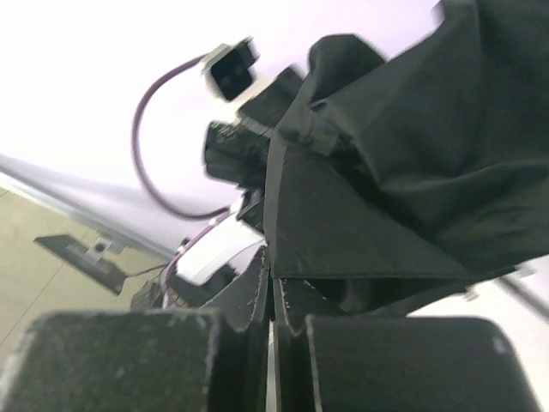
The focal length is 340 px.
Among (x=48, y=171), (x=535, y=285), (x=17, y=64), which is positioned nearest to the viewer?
(x=535, y=285)

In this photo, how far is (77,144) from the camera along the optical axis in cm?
74.9

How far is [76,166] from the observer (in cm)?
77.4

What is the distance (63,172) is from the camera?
2.555 ft

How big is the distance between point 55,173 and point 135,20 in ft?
1.303

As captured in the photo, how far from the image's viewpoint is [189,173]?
80.8 centimetres

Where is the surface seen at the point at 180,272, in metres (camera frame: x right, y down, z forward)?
(-0.148, 0.105, 0.533)

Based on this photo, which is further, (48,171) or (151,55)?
(48,171)

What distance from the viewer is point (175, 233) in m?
0.891

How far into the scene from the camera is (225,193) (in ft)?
2.771

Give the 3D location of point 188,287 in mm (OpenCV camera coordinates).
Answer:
(-138, 132, 540)

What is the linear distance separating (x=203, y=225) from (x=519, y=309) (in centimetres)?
68.4

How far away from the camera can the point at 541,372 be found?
447 mm

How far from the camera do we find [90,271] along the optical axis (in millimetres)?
739

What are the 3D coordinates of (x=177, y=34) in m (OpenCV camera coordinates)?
(-0.190, -0.338, 0.661)

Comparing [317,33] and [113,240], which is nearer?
[317,33]

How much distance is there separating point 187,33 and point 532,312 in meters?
0.767

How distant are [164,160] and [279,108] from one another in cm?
56.1

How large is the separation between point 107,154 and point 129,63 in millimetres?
210

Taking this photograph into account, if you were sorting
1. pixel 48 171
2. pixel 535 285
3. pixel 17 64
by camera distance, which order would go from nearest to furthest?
pixel 535 285 → pixel 17 64 → pixel 48 171

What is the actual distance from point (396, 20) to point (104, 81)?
24.34 inches

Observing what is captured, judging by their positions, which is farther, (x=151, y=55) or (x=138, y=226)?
(x=138, y=226)

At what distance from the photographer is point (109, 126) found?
0.735m
